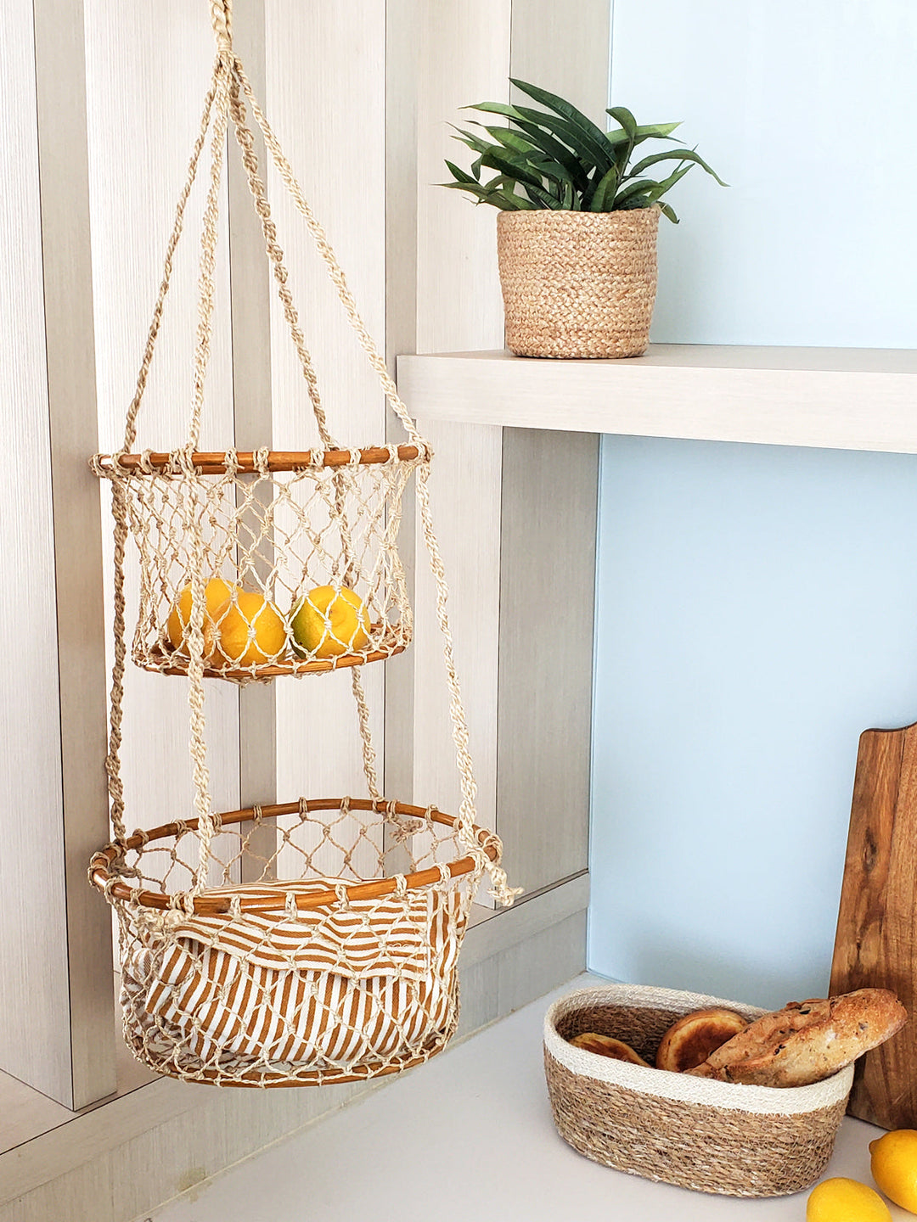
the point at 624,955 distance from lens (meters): 2.37
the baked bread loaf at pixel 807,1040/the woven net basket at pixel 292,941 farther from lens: baked bread loaf
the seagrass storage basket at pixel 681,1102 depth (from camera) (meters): 1.88
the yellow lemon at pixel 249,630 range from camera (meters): 1.64
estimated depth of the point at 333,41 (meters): 1.95
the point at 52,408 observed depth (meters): 1.68
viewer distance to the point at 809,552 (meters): 2.11
